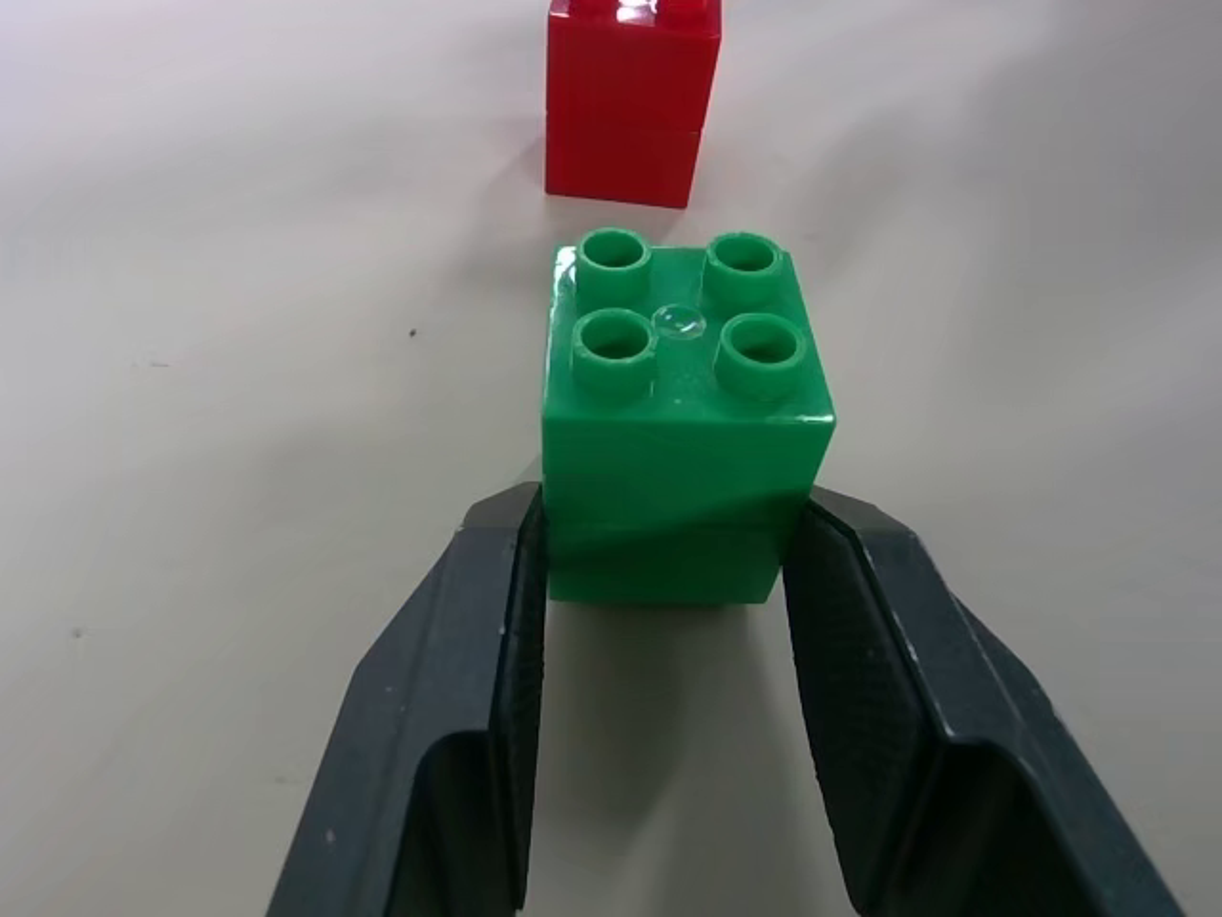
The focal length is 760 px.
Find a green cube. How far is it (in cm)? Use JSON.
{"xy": [690, 419], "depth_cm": 7.9}
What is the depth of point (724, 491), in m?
0.085
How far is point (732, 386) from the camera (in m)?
0.080
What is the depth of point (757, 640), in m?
0.104
